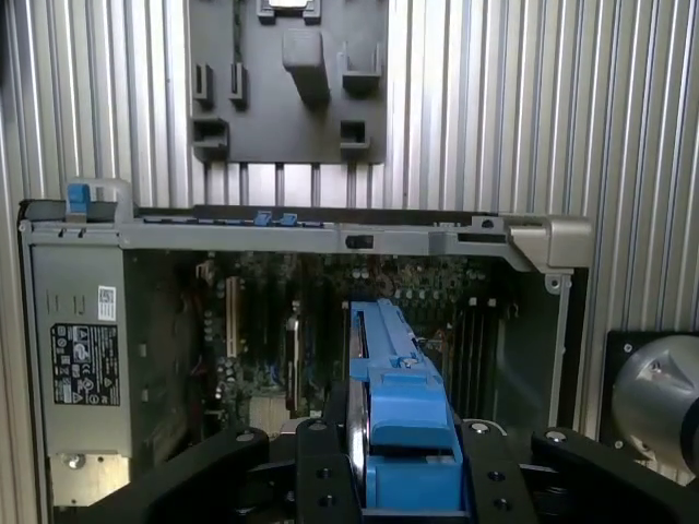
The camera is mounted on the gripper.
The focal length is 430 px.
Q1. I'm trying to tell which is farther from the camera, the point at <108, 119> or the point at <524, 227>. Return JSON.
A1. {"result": "point at <108, 119>"}

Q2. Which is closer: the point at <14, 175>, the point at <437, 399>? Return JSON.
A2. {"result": "point at <437, 399>"}

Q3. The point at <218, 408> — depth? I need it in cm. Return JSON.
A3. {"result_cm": 48}

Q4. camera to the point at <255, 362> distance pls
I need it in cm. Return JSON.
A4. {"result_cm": 48}

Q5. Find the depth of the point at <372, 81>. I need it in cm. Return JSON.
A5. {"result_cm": 43}

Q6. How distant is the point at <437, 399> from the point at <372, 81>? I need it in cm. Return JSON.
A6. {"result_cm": 39}

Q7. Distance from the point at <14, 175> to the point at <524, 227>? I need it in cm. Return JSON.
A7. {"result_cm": 52}

